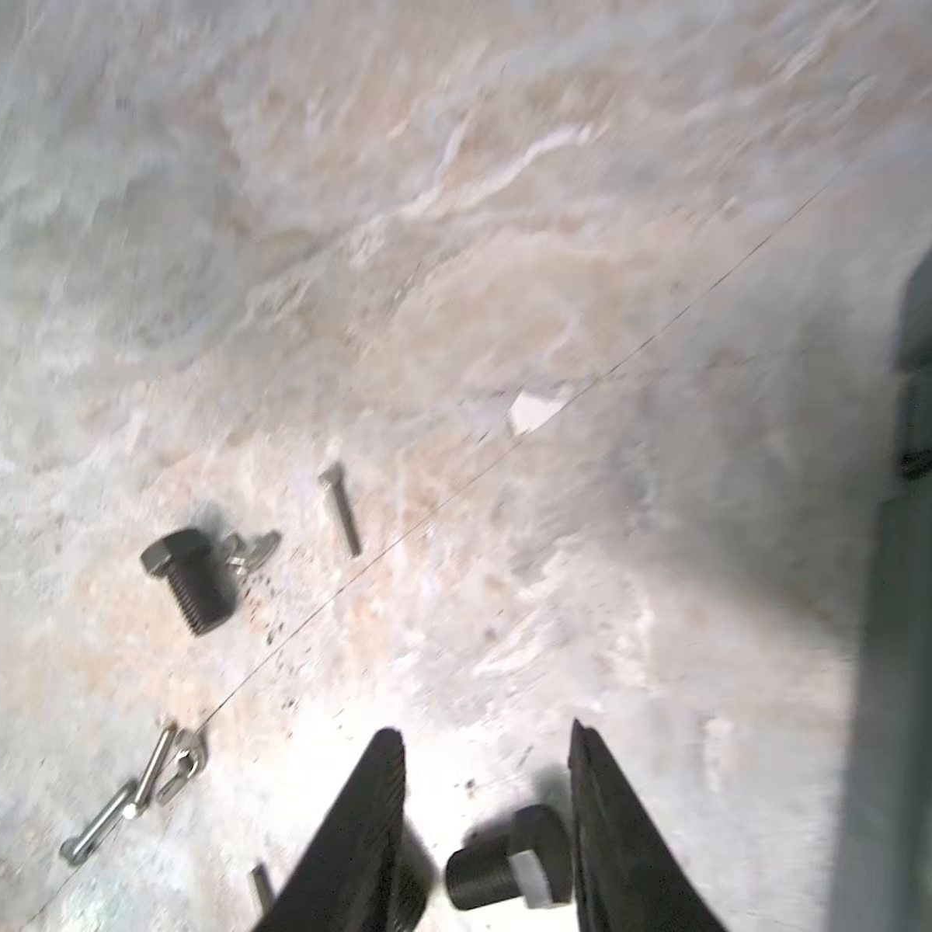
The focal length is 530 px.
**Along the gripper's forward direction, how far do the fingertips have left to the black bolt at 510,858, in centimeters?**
Around 3 cm

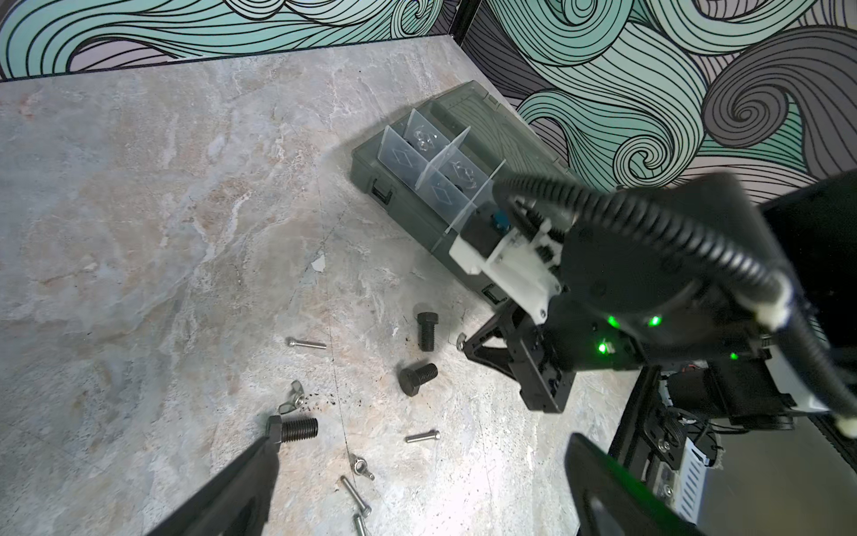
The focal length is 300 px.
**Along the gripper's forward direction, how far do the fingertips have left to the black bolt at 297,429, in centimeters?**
Around 11 cm

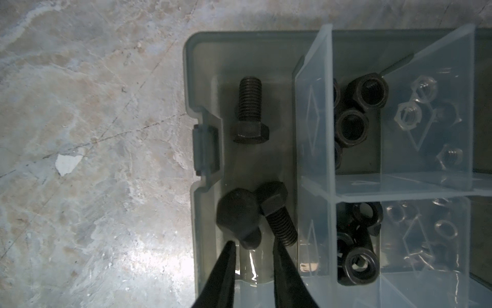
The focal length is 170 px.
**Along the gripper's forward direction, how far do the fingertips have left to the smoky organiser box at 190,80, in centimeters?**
Around 3 cm

